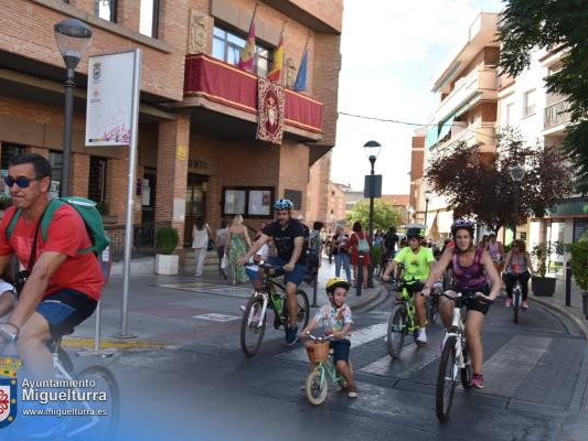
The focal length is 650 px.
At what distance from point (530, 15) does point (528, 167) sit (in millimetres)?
15582

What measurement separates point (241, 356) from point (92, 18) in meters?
10.4

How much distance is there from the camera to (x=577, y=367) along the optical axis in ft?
27.3

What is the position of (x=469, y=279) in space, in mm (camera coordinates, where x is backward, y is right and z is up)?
(-6459, 1755, -590)

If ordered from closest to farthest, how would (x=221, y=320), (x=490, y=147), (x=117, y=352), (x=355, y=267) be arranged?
(x=117, y=352), (x=221, y=320), (x=355, y=267), (x=490, y=147)

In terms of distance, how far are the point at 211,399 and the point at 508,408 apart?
9.22 ft

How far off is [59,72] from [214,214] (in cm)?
1061

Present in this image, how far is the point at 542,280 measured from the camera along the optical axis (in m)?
18.0

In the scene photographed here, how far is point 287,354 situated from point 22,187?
502 centimetres

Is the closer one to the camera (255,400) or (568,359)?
(255,400)

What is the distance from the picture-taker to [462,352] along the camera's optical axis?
21.6 feet

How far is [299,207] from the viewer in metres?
24.3

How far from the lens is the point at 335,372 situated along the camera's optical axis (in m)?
6.19

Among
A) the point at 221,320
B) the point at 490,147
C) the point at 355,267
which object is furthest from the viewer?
the point at 490,147

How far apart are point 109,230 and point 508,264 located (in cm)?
1044

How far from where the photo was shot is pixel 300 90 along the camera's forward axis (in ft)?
76.4

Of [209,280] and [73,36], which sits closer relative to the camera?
[73,36]

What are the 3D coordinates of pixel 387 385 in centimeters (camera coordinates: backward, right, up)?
(-680, 99, -174)

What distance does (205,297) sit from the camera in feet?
43.6

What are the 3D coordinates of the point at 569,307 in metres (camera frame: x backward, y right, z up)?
(-15.28, 6.53, -2.05)

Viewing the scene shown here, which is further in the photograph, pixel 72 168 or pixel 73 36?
pixel 72 168

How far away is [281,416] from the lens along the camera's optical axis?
215 inches

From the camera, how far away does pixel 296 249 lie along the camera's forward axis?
812cm
